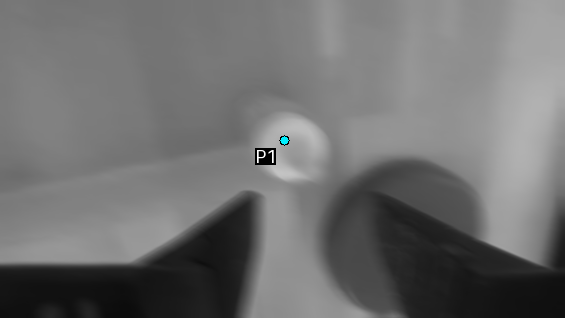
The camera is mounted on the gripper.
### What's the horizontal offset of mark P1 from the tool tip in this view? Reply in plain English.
9 mm to the left or so.

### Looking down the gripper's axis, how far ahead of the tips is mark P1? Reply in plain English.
Mark P1: 16 mm.

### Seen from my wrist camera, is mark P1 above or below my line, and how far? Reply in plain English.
21 mm up relative to the gripper axis.

